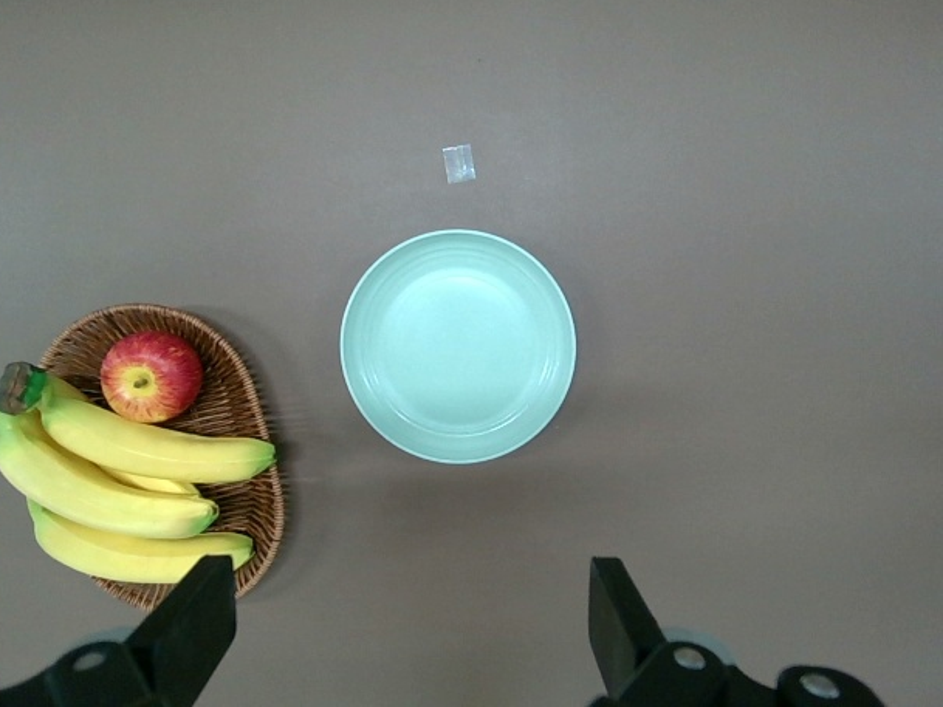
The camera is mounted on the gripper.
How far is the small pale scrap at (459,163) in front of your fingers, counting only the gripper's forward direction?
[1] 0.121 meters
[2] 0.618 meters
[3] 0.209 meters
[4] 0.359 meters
4
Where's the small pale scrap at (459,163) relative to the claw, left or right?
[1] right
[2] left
1
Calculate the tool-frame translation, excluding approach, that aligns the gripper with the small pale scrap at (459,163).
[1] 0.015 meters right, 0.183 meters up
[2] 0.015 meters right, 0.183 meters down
1
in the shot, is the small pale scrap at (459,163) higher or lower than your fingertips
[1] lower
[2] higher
2
